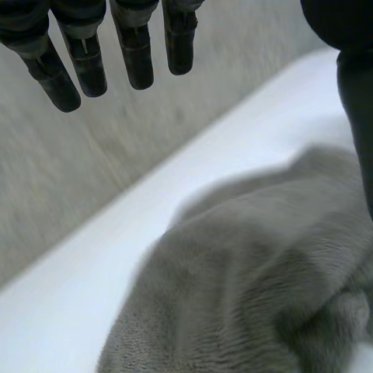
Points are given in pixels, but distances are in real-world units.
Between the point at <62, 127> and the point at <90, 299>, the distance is 0.344 meters.
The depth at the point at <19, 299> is 0.557 meters.
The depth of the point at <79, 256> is 0.583 meters.
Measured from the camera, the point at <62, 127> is 0.619 meters away.
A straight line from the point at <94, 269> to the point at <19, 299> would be 0.162 meters long.
